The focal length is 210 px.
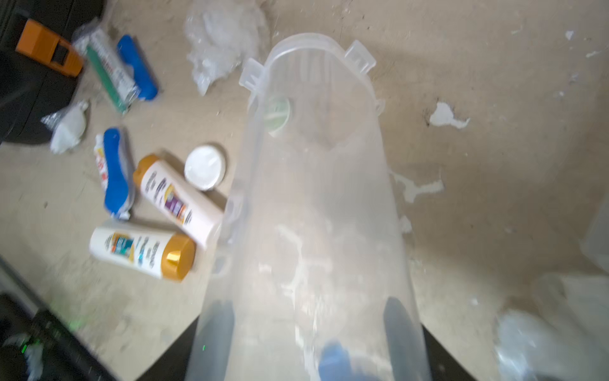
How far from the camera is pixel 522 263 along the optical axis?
0.547 ft

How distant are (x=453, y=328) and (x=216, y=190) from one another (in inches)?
9.85

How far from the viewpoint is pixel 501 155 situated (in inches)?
7.01

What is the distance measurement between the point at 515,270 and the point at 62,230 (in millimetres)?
502

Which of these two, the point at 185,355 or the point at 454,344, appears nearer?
the point at 185,355

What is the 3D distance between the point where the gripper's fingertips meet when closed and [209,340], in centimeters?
3.9

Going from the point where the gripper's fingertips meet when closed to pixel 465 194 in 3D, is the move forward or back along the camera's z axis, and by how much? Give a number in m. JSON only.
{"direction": "forward", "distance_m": 0.086}

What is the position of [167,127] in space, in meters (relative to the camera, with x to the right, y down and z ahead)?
(-0.167, -0.071, 0.263)

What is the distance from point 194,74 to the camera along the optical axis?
23.9 centimetres

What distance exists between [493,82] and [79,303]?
0.498 metres

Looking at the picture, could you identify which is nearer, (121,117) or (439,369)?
(439,369)

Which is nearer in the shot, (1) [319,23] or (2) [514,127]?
(2) [514,127]

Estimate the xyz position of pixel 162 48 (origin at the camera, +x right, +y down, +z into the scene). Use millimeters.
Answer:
(-184, -173, 280)

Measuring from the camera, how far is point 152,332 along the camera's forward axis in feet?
0.773

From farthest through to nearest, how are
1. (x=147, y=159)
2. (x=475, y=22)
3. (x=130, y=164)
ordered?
(x=130, y=164), (x=147, y=159), (x=475, y=22)

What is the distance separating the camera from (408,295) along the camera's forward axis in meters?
0.183

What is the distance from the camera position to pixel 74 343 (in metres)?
0.259

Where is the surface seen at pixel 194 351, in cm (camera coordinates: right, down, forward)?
(-3.5, 4.9, 7.0)

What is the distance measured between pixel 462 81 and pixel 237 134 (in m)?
0.224

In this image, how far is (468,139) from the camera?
18.5 centimetres

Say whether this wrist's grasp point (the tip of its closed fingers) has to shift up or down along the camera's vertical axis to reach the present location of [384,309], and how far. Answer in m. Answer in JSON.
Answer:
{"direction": "down", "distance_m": 0.047}

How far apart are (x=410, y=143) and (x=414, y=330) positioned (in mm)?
158

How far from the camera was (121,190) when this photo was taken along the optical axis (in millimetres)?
248

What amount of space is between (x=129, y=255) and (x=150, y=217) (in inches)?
1.83

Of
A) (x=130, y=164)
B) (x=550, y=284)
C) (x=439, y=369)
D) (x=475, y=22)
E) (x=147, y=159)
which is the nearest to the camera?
(x=439, y=369)

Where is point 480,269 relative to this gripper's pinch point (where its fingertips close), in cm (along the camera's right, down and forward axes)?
(14.3, 0.9, 7.8)

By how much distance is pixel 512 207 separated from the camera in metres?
0.172
